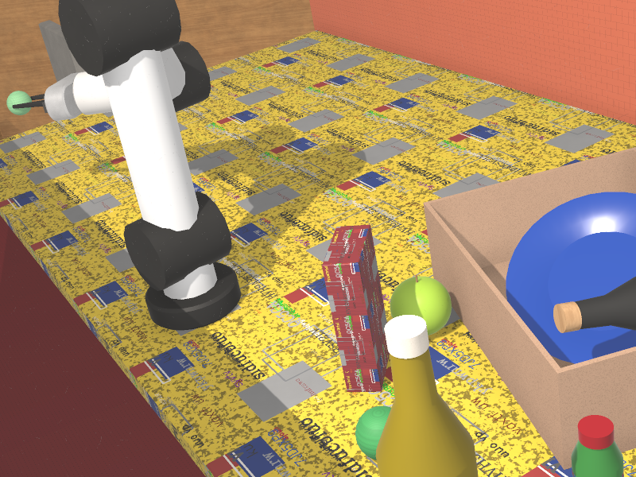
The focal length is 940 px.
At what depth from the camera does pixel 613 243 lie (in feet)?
3.647

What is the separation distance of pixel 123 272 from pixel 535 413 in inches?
28.69

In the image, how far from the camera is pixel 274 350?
3.950 feet

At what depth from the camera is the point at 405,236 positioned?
1.404 meters

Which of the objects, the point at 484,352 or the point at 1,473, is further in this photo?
the point at 1,473

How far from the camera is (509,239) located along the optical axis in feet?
4.180

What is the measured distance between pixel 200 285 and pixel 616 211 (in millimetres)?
551

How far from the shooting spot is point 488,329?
1.074 meters

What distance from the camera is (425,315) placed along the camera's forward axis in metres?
1.133

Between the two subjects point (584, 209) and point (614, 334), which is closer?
point (614, 334)

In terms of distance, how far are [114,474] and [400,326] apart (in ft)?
5.684

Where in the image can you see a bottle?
[596, 449]

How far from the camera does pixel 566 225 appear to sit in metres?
1.143

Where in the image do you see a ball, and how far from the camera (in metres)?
(18, 100), 1.532 metres

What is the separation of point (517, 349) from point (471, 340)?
6.53 inches

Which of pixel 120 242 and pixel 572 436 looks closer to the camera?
pixel 572 436

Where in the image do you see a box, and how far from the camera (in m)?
[357,307], 1.038 m

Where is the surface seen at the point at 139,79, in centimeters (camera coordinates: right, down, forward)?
(-21.6, -19.2, 113.4)

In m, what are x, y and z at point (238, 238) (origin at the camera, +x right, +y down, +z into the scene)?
(-0.127, -0.001, 1.496)

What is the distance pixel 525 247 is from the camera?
114.9cm
